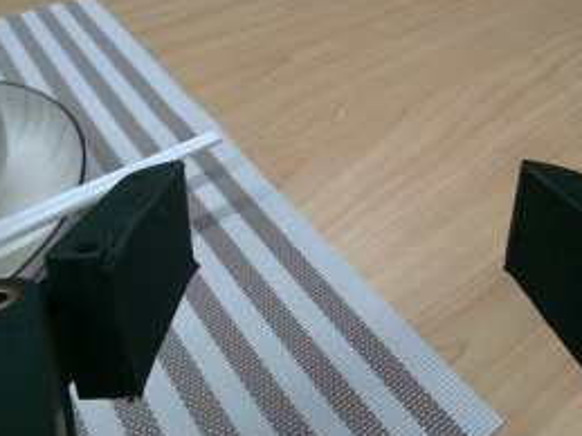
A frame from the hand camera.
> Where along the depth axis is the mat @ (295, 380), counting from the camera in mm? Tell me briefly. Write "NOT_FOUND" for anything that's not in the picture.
The distance between the lens and the mat @ (295, 380) is 197 millimetres.
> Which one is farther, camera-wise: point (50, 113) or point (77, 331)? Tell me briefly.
From the camera's viewpoint, the farther of point (50, 113) and point (77, 331) is point (50, 113).
